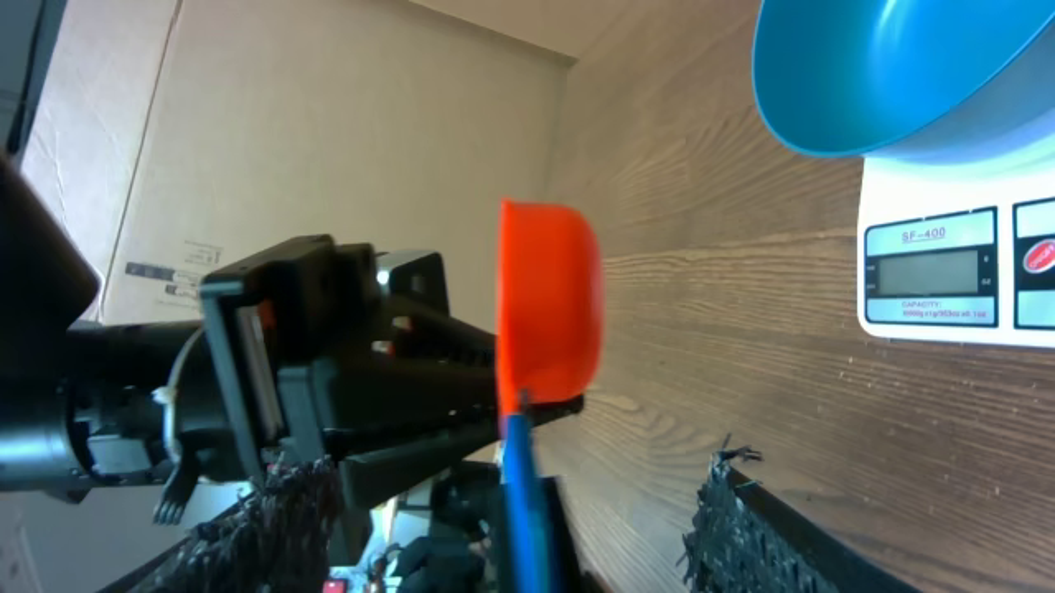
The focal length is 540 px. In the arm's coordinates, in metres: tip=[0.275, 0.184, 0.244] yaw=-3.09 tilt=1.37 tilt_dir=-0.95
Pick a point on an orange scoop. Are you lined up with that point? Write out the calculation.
Orange scoop: at (551, 294)
Spot straight below the gripper: (521, 490)
Offset right in the picture ~ -0.016 m (measured parallel to the ground, though from here the point appears right of the landing spot)
Offset up in the picture ~ 0.053 m
Picture right, in the arm's axes = (cos(yaw), sin(yaw)) = (cos(-3.09), sin(-3.09)) = (-0.999, -0.052)
Picture up, in the arm's axes = (-sin(yaw), cos(yaw)) = (0.052, -0.999)
Move = offset right * picture right + offset up * picture up = -0.016 * (-0.999, -0.052) + 0.053 * (0.052, -0.999) = (0.019, -0.052) m
New position = tip + move = (0.275, 0.184) + (0.019, -0.052) = (0.294, 0.132) m
Length of the move = sqrt(0.019**2 + (-0.052)**2) = 0.055 m
Lined up (within 0.02 m)? 0.055 >= 0.02, so no
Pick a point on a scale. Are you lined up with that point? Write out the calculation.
Scale: at (958, 216)
Spot straight below the gripper: (521, 490)
Offset right in the picture ~ -0.021 m (measured parallel to the ground, though from here the point appears right of the landing spot)
Offset up in the picture ~ 0.148 m
Picture right, in the arm's axes = (cos(yaw), sin(yaw)) = (cos(-3.09), sin(-3.09)) = (-0.999, -0.052)
Picture up, in the arm's axes = (-sin(yaw), cos(yaw)) = (0.052, -0.999)
Move = offset right * picture right + offset up * picture up = -0.021 * (-0.999, -0.052) + 0.148 * (0.052, -0.999) = (0.029, -0.147) m
New position = tip + move = (0.275, 0.184) + (0.029, -0.147) = (0.304, 0.037) m
Length of the move = sqrt(0.029**2 + (-0.147)**2) = 0.150 m
Lined up (within 0.02 m)? 0.150 >= 0.02, so no
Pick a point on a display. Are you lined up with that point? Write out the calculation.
Display: at (925, 274)
Spot straight below the gripper: (521, 490)
Offset right in the picture ~ -0.048 m (measured parallel to the ground, though from here the point appears right of the landing spot)
Offset up in the picture ~ 0.133 m
Picture right, in the arm's axes = (cos(yaw), sin(yaw)) = (cos(-3.09), sin(-3.09)) = (-0.999, -0.052)
Picture up, in the arm's axes = (-sin(yaw), cos(yaw)) = (0.052, -0.999)
Move = offset right * picture right + offset up * picture up = -0.048 * (-0.999, -0.052) + 0.133 * (0.052, -0.999) = (0.055, -0.130) m
New position = tip + move = (0.275, 0.184) + (0.055, -0.130) = (0.330, 0.054) m
Length of the move = sqrt(0.055**2 + (-0.130)**2) = 0.141 m
Lined up (within 0.02 m)? 0.141 >= 0.02, so no
